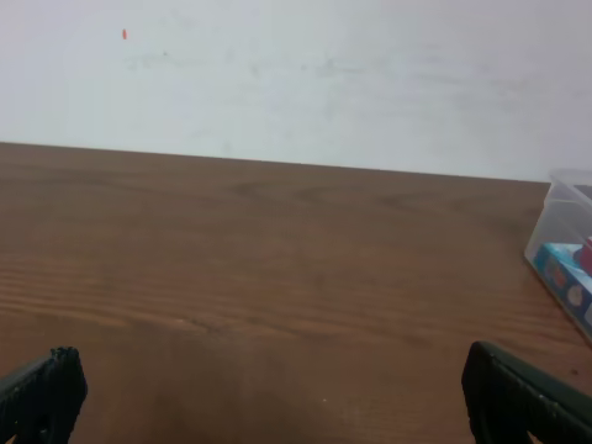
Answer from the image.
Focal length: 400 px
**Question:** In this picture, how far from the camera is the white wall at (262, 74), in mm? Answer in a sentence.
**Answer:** From the viewpoint of this photo, the white wall at (262, 74) is 548 mm away.

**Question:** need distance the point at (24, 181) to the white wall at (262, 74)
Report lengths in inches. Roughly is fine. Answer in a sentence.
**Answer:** A string stretched from the point at (24, 181) to the white wall at (262, 74) would measure 14 in.

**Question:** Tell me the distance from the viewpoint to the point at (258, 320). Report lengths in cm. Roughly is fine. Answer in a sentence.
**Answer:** The estimated depth of the point at (258, 320) from the camera is 33 cm.

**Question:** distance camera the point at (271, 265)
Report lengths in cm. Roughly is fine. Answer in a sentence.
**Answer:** The distance from the camera to the point at (271, 265) is 40 cm.

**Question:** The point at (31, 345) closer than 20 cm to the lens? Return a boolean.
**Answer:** false

